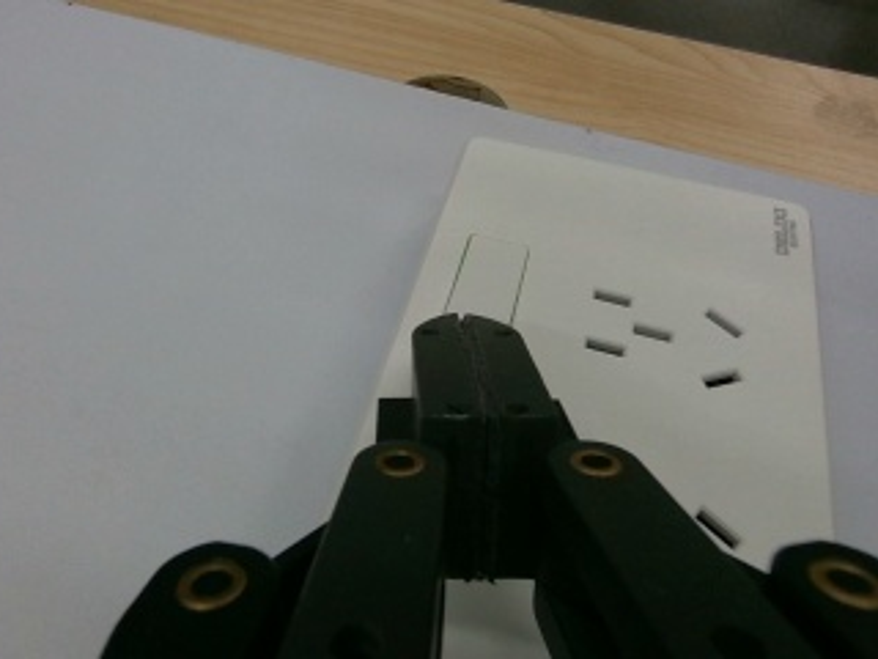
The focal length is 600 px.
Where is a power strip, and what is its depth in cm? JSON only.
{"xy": [637, 358], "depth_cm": 12.0}
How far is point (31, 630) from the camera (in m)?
0.115
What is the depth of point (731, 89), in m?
0.239
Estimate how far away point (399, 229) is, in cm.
17.0
